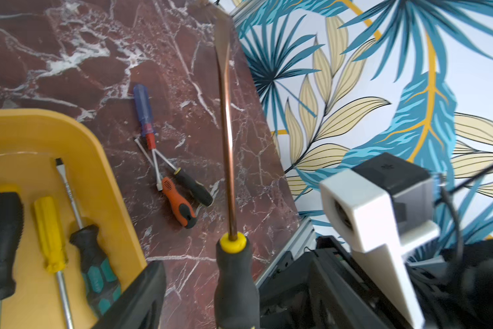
Suppose the yellow-capped screwdriver @ 48,217 stays put and the gripper edges right from the camera's view. Does the gap between them shrink?
no
If you swept your gaze across the photo from one side edge to the other, which edge, right or left, should you start from to reach the yellow-capped screwdriver @ 48,217 as early as possible?
left
